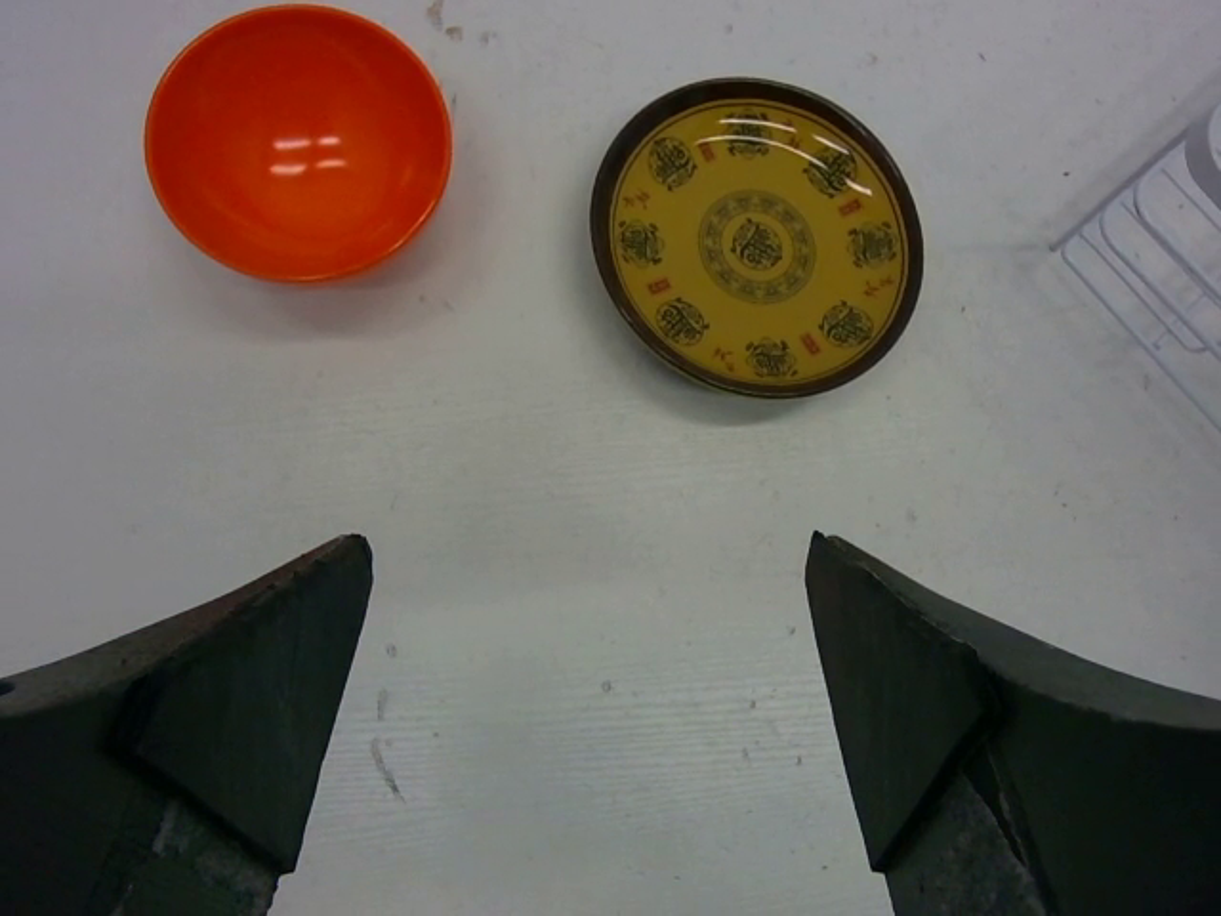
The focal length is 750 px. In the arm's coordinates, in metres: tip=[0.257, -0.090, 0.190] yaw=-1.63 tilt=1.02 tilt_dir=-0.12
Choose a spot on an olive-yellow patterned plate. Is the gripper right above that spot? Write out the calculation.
Olive-yellow patterned plate: pixel (756, 228)
Going straight down, the gripper lands at: (558, 593)
Error right in the image ~ 0.086 m
Error up in the image ~ 0.163 m
Image right, in the arm's axes = (cos(yaw), sin(yaw)) = (cos(-1.63), sin(-1.63)) = (-0.059, -0.998)
Image up, in the arm's axes = (-sin(yaw), cos(yaw)) = (0.998, -0.059)
Move = error right * image right + error up * image up = 0.086 * (-0.059, -0.998) + 0.163 * (0.998, -0.059) = (0.158, -0.095) m
Target = tip + move = (0.257, -0.090) + (0.158, -0.095) = (0.415, -0.185) m
Length of the move = sqrt(0.158**2 + (-0.095)**2) = 0.184 m
Lined up (within 0.02 m)? 0.184 >= 0.02, so no
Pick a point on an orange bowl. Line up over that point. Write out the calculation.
Orange bowl: pixel (298, 144)
Going straight down, the gripper lands at: (558, 593)
Error right in the image ~ -0.112 m
Error up in the image ~ 0.184 m
Image right, in the arm's axes = (cos(yaw), sin(yaw)) = (cos(-1.63), sin(-1.63)) = (-0.059, -0.998)
Image up, in the arm's axes = (-sin(yaw), cos(yaw)) = (0.998, -0.059)
Move = error right * image right + error up * image up = -0.112 * (-0.059, -0.998) + 0.184 * (0.998, -0.059) = (0.190, 0.101) m
Target = tip + move = (0.257, -0.090) + (0.190, 0.101) = (0.447, 0.011) m
Length of the move = sqrt(0.190**2 + 0.101**2) = 0.215 m
Already lined up (within 0.02 m)? 0.215 >= 0.02, so no
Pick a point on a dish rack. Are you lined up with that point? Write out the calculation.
Dish rack: pixel (1141, 252)
Going straight down, the gripper lands at: (558, 593)
Error right in the image ~ 0.293 m
Error up in the image ~ 0.172 m
Image right, in the arm's axes = (cos(yaw), sin(yaw)) = (cos(-1.63), sin(-1.63)) = (-0.059, -0.998)
Image up, in the arm's axes = (-sin(yaw), cos(yaw)) = (0.998, -0.059)
Move = error right * image right + error up * image up = 0.293 * (-0.059, -0.998) + 0.172 * (0.998, -0.059) = (0.154, -0.303) m
Target = tip + move = (0.257, -0.090) + (0.154, -0.303) = (0.411, -0.393) m
Length of the move = sqrt(0.154**2 + (-0.303)**2) = 0.340 m
Lined up (within 0.02 m)? 0.340 >= 0.02, so no
